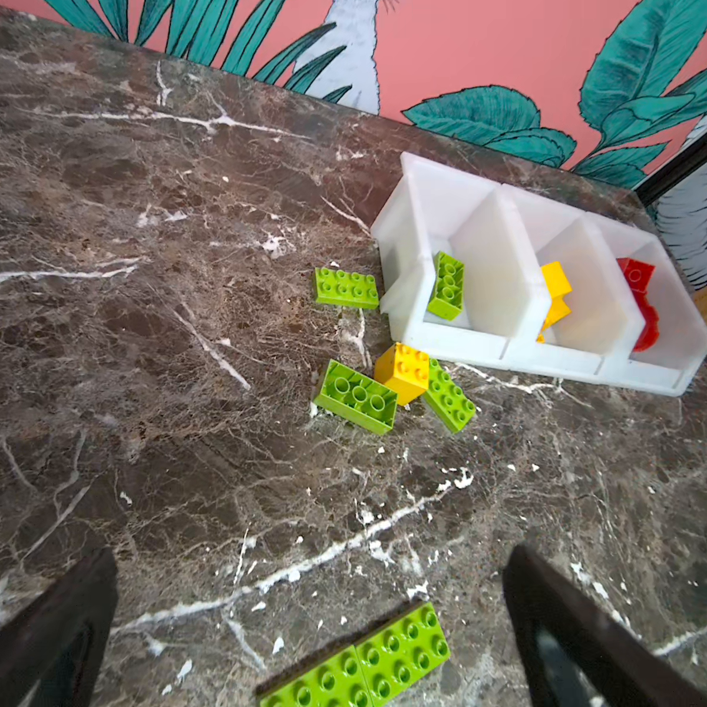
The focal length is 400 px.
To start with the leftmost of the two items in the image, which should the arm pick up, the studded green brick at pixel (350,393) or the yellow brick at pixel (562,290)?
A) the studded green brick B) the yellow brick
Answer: A) the studded green brick
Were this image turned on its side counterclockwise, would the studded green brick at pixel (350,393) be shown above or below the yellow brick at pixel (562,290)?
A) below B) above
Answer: A) below
